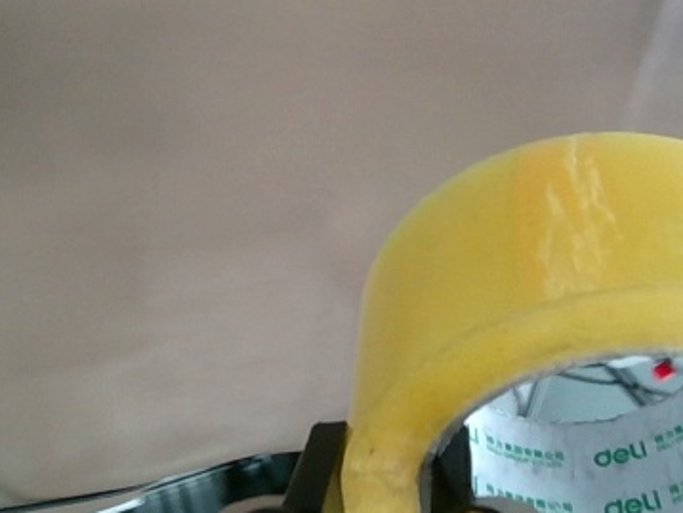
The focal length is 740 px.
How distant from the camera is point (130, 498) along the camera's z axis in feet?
2.737

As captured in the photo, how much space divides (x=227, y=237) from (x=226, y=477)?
0.327 metres

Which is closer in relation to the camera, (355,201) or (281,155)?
(281,155)

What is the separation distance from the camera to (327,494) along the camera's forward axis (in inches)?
5.56

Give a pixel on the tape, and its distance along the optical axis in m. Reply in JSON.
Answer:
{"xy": [586, 294], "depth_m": 0.112}

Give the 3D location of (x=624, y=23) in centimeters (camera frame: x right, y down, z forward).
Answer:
(29.0, -23.8, 71.0)

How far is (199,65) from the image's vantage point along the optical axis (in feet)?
1.862

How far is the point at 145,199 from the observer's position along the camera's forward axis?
2.042 ft

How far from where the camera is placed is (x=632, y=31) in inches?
28.46

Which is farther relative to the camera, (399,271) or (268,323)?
(268,323)

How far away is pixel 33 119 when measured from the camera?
0.545 meters

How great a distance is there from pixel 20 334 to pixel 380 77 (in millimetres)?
370

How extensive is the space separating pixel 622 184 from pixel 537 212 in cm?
1.6

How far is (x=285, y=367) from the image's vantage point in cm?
81.5

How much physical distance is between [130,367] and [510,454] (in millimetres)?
588

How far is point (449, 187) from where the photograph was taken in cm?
14.9

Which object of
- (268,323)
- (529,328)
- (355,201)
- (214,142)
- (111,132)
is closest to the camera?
(529,328)

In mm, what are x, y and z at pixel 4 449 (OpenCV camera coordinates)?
(-299, 171, 726)
